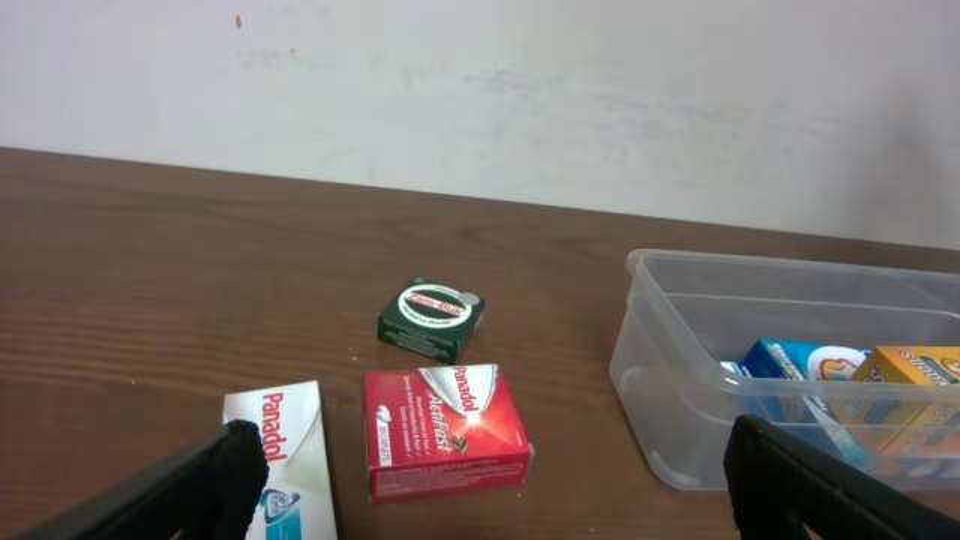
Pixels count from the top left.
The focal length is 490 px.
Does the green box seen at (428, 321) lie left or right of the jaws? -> Left, no doubt.
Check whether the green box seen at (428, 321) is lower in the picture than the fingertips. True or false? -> False.
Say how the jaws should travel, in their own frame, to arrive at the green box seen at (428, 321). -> In the end effector's own frame, reaching the green box seen at (428, 321) takes a move of 1.6 inches to the left, 4.6 inches down and 9.2 inches forward.
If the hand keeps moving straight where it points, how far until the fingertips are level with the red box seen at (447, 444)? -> Close to 4.8 inches.
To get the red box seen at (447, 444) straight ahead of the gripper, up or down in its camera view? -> The answer is down.
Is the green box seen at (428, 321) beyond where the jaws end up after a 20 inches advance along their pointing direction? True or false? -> False.
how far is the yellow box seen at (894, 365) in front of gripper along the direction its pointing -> Something like 6.5 inches.
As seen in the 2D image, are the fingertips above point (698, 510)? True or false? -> True.
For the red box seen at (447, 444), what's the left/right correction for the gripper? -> 0.8 inches to the left or so.
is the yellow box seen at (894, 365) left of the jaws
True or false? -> False.
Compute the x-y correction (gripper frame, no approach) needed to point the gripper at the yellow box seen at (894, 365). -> Shift 9.7 inches to the right and 4.2 inches down.
